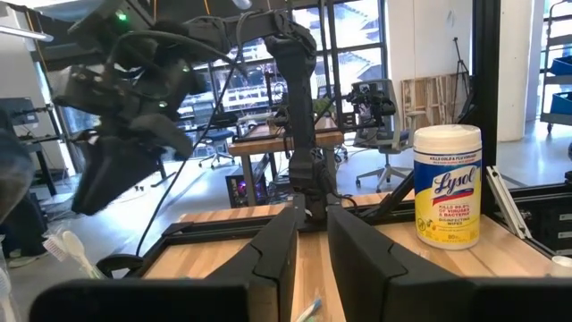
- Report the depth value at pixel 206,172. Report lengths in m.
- 4.73 m
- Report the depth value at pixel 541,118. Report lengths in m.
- 4.01 m
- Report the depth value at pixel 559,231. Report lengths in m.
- 0.61 m
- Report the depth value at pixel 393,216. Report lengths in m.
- 0.64 m
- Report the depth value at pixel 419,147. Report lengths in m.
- 0.51 m
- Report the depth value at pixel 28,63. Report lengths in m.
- 4.17 m
